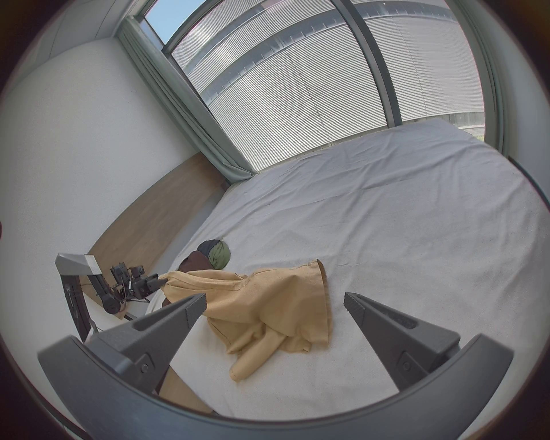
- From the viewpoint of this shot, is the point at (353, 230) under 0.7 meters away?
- Yes.
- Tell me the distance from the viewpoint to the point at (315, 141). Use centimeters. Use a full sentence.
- The range from the camera to the point at (315, 141) is 114.1 centimeters.
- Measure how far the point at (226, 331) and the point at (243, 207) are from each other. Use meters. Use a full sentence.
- In the real scene, the point at (226, 331) and the point at (243, 207) are separated by 0.696 meters, point to point.
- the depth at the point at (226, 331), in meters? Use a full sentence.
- The point at (226, 331) appears at a camera distance of 0.360 meters.
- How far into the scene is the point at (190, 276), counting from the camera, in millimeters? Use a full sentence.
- The distance from the camera to the point at (190, 276) is 348 millimeters.
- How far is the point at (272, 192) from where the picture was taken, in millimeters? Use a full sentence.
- The camera sees the point at (272, 192) at a depth of 888 millimeters.
